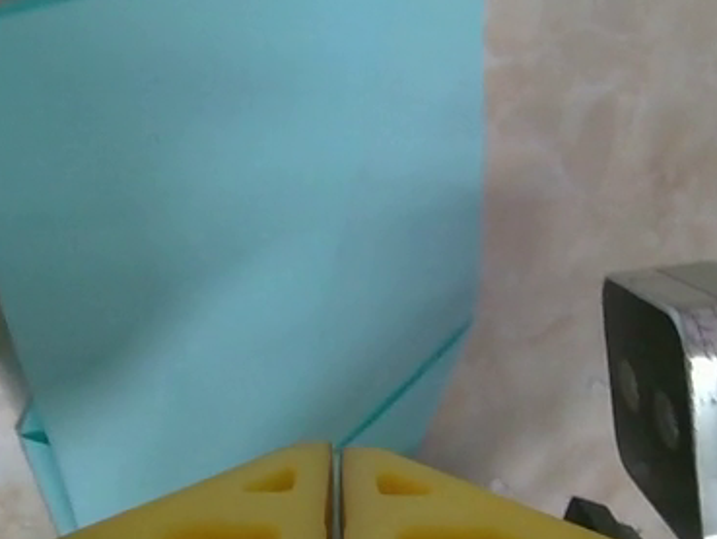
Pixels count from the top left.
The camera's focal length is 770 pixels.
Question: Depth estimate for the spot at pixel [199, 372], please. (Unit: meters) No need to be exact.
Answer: 0.12 metres

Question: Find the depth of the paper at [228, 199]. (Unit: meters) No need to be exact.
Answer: 0.12 metres

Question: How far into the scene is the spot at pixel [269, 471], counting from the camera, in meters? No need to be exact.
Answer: 0.08 metres

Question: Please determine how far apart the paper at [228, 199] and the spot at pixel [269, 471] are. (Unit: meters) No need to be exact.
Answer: 0.05 metres

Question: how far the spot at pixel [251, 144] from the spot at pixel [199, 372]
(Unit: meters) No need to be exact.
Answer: 0.04 metres

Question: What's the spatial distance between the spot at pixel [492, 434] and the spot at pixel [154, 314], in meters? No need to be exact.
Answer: 0.12 metres

